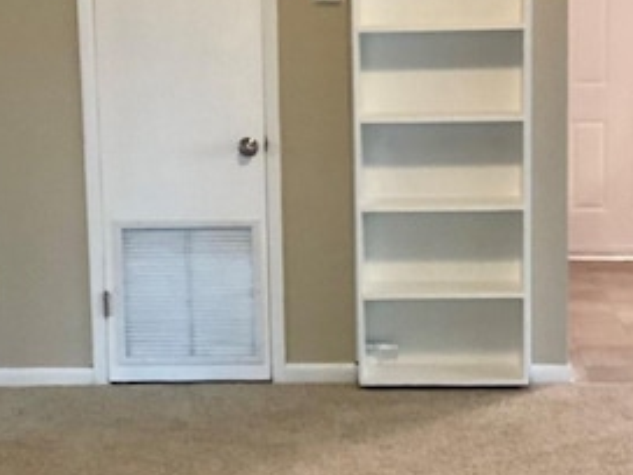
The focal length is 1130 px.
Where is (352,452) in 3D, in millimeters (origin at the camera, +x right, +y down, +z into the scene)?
(114, 669, 3543)

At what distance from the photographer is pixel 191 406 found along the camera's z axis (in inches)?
159

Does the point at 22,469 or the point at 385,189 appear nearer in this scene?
the point at 22,469

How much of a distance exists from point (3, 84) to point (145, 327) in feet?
3.40

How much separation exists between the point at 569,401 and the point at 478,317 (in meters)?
0.48

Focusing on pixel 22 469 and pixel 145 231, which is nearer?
pixel 22 469

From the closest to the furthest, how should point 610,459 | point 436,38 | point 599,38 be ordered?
point 610,459 → point 436,38 → point 599,38

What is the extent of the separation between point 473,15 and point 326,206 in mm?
879

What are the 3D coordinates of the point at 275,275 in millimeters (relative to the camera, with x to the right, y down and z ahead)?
(-149, 141, 4198)

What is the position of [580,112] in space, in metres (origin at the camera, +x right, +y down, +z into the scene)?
(1.52, -0.72, 6.42)

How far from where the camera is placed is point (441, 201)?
410 centimetres

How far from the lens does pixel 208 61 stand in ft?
13.4

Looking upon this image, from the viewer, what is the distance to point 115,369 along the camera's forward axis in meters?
4.30

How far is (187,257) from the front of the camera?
423 centimetres

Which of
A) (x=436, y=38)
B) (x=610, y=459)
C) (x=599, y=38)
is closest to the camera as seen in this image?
(x=610, y=459)

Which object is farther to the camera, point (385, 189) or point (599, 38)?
point (599, 38)

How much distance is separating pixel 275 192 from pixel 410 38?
0.75m

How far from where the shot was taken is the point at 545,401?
3.97 metres

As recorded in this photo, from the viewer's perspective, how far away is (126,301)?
4275mm

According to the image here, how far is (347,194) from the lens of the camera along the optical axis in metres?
4.15

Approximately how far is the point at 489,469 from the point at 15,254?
1971 mm

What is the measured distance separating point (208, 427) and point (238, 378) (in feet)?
1.52

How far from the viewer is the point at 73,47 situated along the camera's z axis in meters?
4.12
